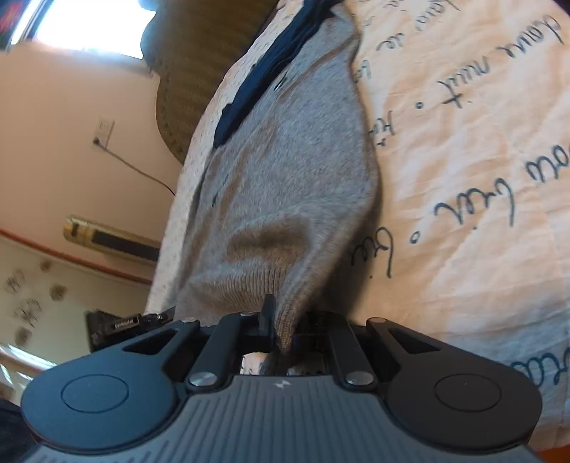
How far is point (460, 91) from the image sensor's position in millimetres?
88

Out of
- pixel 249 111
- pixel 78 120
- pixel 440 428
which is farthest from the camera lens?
pixel 78 120

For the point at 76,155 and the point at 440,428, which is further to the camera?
the point at 76,155

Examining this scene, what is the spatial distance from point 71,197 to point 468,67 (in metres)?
1.61

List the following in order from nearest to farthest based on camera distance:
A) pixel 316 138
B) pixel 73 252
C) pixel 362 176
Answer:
pixel 362 176 → pixel 316 138 → pixel 73 252

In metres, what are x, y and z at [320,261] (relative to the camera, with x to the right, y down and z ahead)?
(0.015, 0.009, 0.108)

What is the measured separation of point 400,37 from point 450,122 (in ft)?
0.30

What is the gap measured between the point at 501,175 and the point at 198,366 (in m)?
0.11

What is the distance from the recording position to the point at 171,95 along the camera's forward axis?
1.08 m

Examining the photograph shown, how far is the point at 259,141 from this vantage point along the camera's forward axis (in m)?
0.25

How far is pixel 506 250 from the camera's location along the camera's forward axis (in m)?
0.06

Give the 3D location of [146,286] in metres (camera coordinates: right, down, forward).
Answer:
(-0.843, 0.294, 1.472)

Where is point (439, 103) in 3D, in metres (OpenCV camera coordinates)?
(0.074, -0.064, 0.099)

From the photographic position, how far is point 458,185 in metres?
0.09

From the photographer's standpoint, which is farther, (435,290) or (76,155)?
(76,155)

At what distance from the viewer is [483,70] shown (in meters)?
0.08

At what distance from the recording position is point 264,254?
0.17 meters

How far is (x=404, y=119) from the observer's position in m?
0.12

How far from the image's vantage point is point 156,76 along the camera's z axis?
1.05 m

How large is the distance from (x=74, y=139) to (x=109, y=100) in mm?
276

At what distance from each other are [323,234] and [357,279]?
27 mm

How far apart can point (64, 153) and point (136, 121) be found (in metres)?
0.46

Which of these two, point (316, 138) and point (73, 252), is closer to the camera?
point (316, 138)
